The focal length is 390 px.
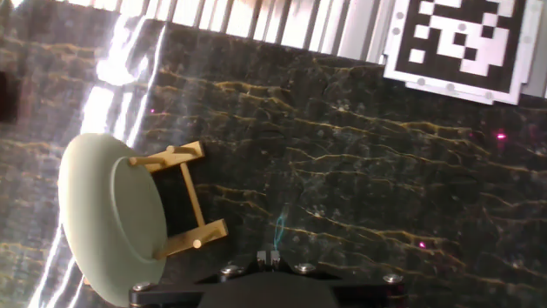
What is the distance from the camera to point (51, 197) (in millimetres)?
500

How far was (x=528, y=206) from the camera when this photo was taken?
21.70 inches

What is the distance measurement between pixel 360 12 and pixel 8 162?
496mm

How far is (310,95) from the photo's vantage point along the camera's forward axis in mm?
527

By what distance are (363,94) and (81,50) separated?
14.66 inches

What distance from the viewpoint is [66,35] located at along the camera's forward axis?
19.87 inches

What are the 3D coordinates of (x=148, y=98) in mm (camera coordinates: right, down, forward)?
(-162, -72, 511)

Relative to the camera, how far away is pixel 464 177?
54.4cm

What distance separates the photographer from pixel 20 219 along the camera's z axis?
49.5 centimetres

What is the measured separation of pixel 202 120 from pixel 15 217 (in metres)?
0.261

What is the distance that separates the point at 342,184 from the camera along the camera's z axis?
0.530 metres

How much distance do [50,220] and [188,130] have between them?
0.671 ft

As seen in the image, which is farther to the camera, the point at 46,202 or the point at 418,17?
the point at 418,17

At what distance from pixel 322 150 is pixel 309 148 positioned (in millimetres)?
18

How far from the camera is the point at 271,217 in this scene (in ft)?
1.712

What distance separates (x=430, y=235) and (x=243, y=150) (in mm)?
280

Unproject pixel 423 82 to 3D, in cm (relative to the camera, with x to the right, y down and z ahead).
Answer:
(20.4, -9.8, 53.5)

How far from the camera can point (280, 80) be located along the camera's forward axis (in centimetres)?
52.4

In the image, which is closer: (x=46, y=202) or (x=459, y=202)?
(x=46, y=202)

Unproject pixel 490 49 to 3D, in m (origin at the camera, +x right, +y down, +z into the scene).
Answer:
(0.300, -0.145, 0.543)

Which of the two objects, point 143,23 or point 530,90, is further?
point 530,90
